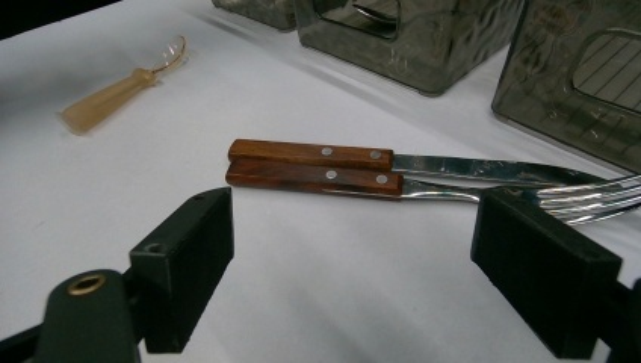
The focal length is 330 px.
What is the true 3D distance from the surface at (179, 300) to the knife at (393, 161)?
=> Around 14 centimetres.
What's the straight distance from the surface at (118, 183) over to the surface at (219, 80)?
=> The distance is about 12 centimetres.
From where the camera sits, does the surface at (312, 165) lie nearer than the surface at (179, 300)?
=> No
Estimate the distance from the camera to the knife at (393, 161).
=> Estimated at 18 centimetres.
